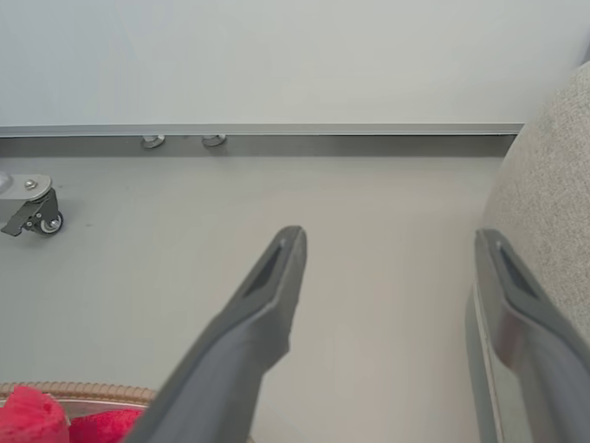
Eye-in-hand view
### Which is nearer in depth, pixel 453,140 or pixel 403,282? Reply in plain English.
Should be pixel 403,282.

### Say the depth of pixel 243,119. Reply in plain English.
It's roughly 62.5cm from the lens.

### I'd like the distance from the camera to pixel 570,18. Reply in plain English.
Pixel 570,18 sits about 42.6cm away.

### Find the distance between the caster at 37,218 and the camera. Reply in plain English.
Maybe 62.6cm.

